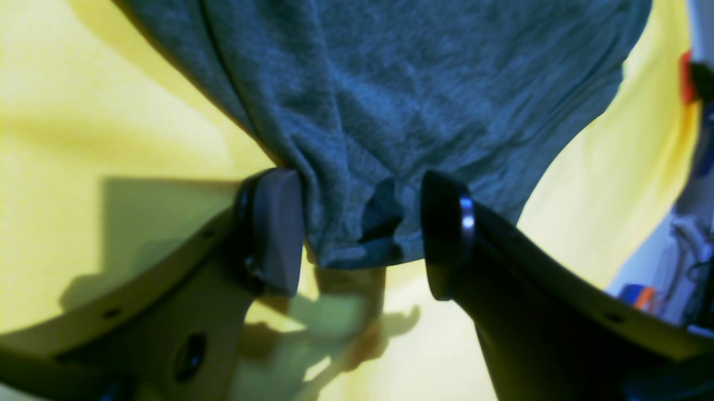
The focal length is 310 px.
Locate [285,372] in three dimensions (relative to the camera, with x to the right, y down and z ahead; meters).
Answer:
(-0.032, 0.077, 0.136)

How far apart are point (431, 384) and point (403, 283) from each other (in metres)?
0.088

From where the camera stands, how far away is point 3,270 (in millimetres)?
77

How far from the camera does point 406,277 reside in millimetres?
148

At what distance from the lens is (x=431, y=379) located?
188 millimetres

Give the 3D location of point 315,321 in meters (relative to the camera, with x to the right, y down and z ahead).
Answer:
(-0.018, 0.052, 0.132)

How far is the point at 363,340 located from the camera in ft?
0.492

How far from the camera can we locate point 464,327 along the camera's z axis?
186 mm

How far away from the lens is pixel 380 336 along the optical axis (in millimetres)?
154

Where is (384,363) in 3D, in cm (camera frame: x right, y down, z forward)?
(1.4, 8.7, 16.3)

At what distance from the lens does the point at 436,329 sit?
0.173 m

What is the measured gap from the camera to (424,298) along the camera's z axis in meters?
0.160

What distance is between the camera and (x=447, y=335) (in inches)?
7.08
